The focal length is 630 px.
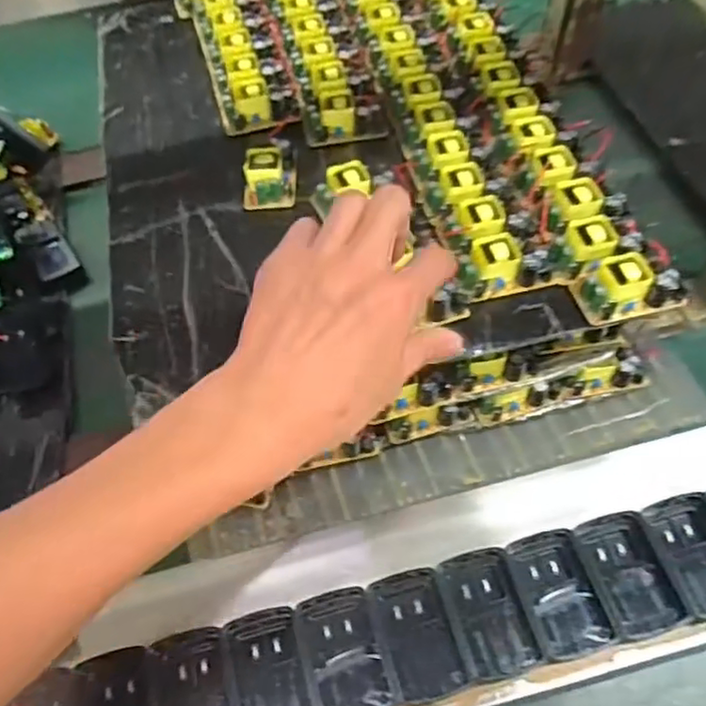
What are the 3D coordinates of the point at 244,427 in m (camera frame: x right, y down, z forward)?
(-0.048, 0.034, 0.276)

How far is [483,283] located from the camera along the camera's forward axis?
0.42 meters

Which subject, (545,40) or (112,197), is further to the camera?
(545,40)

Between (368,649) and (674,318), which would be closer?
(368,649)

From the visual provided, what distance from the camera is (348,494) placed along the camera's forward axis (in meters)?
0.45

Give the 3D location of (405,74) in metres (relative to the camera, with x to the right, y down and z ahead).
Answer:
(0.041, -0.218, 0.539)

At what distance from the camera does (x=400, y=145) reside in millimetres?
508

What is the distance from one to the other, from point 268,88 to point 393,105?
10.1 cm

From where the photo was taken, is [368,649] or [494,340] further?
[494,340]

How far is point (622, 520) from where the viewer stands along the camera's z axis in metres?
0.38

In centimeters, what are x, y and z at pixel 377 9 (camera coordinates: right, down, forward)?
(2.0, -29.2, 59.0)

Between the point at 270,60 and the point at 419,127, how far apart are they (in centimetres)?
14.8

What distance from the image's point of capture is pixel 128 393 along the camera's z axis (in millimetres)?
393

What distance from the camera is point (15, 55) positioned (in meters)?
0.80

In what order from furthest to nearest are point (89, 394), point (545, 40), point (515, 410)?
point (545, 40)
point (89, 394)
point (515, 410)

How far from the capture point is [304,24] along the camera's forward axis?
58.2 cm

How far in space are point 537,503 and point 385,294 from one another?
0.20 m

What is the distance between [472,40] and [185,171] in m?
0.26

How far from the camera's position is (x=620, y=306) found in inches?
15.97

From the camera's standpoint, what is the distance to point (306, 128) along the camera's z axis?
535 millimetres

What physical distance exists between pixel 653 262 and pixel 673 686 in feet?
0.88

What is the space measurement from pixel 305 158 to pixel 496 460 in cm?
28.1

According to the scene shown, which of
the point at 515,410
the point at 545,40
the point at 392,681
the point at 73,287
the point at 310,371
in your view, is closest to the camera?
the point at 310,371
